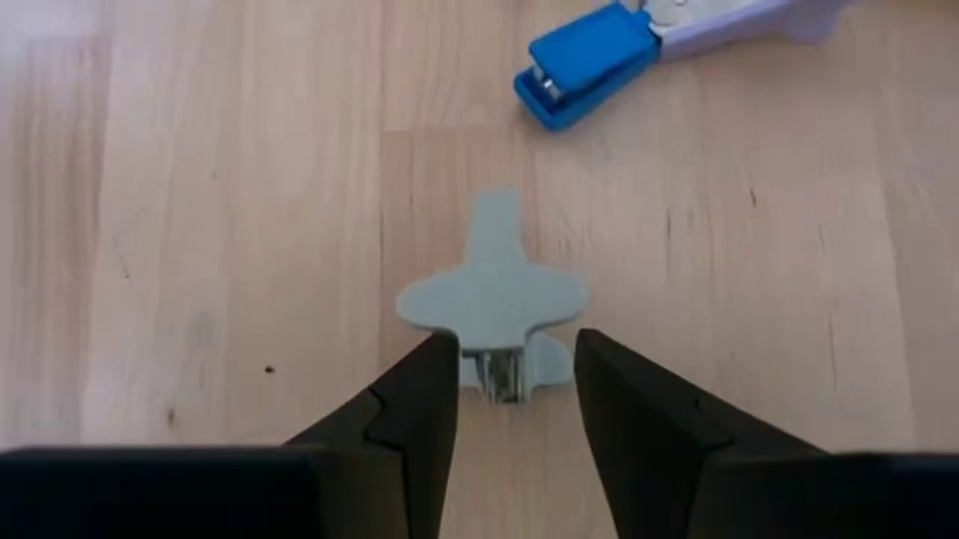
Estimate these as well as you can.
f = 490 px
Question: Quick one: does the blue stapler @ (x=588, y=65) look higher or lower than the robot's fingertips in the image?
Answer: Higher.

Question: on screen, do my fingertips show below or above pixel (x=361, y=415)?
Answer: Above.

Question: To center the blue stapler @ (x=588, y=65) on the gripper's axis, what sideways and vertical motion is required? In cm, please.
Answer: Right 1.7 cm, up 6.1 cm.

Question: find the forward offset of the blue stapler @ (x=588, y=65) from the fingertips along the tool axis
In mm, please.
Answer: About 36 mm.

